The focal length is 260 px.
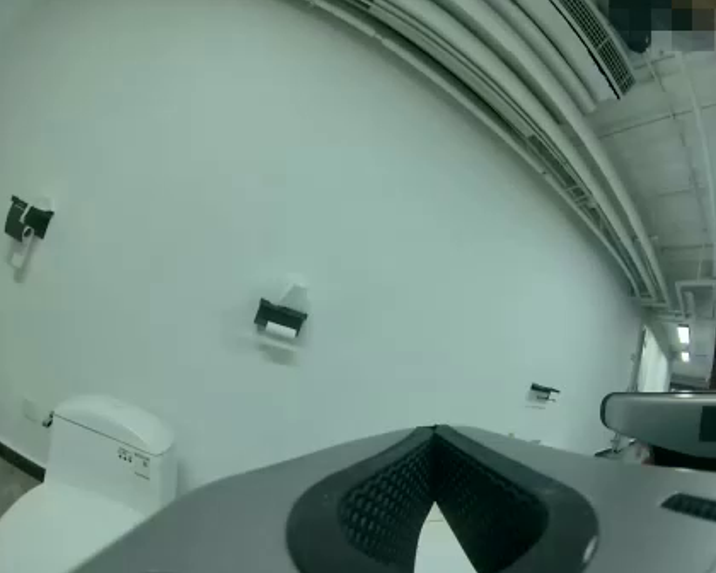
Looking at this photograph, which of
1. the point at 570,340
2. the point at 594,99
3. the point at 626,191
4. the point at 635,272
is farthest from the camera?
the point at 635,272

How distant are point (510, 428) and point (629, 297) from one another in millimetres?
2748

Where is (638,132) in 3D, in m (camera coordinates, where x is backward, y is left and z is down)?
(-0.962, -1.800, -1.147)

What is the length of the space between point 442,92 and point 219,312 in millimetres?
1549

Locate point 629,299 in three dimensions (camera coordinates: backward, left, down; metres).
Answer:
(-2.158, -3.449, 0.100)

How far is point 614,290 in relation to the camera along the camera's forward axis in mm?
1948

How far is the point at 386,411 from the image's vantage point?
1093 millimetres

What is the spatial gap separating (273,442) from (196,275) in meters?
0.690

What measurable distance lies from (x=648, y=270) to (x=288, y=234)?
333.9 centimetres

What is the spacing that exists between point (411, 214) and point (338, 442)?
107.5 centimetres

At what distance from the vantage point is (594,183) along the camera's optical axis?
48.21 inches

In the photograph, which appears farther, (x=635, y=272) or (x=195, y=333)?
(x=635, y=272)

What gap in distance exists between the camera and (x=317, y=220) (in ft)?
3.393

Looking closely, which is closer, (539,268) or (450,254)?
(450,254)

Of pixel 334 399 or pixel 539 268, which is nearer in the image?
pixel 334 399

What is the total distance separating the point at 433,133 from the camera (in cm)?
121.4

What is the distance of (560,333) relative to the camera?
154.1 cm

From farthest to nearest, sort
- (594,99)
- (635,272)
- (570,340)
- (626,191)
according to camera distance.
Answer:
(635,272) → (570,340) → (626,191) → (594,99)

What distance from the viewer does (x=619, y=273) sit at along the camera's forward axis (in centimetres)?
201.7

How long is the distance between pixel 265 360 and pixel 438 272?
33.56 inches

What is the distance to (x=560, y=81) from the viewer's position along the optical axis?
87.7 cm

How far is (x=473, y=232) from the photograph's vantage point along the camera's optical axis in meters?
1.275

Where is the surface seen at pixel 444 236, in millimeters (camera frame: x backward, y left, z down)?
(-1213, -415, -255)
